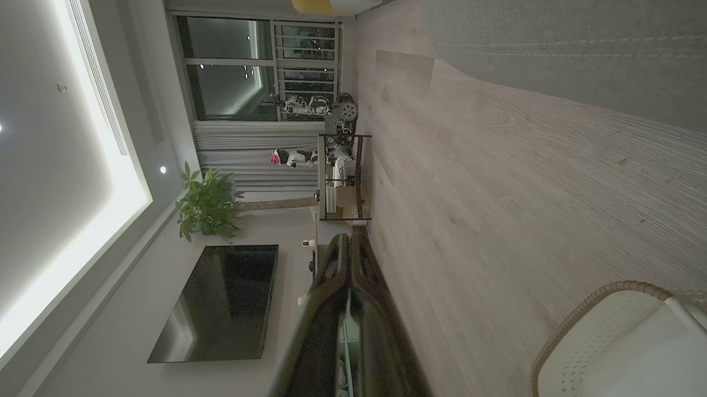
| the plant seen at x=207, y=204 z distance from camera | 3.29 metres |
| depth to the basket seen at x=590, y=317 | 0.39 metres |
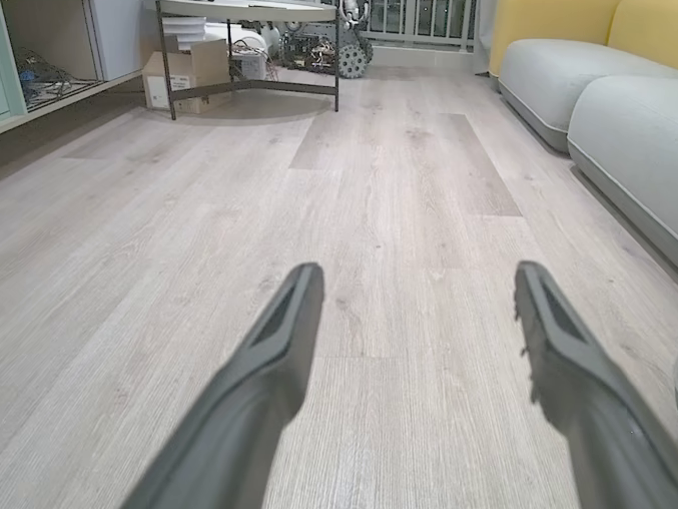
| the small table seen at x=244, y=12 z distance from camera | 2.04 metres |
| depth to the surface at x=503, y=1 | 2.69 metres |
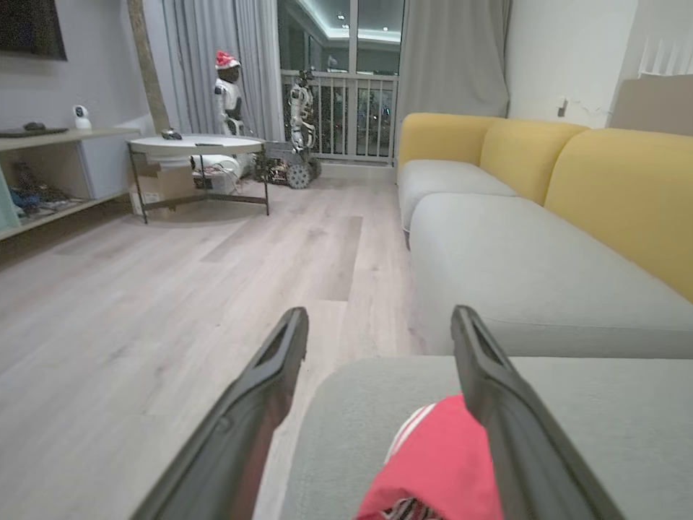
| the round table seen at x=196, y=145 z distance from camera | 2.19 metres |
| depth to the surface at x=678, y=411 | 0.42 metres |
